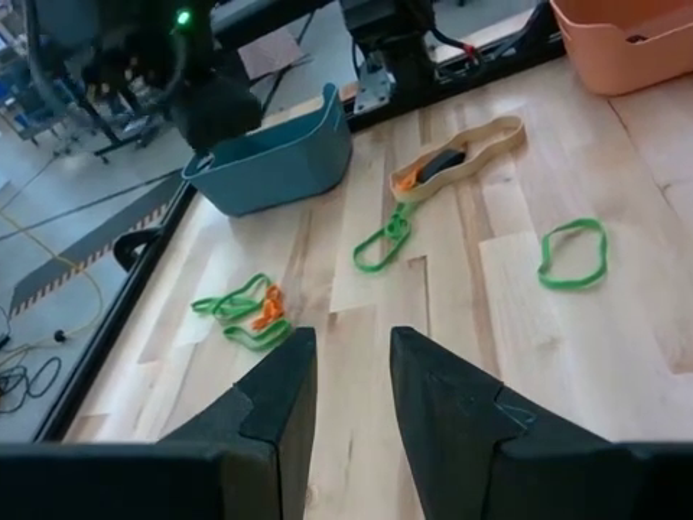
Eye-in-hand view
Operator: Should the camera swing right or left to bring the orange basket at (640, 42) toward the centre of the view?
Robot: Right
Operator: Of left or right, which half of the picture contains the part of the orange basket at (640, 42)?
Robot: Right
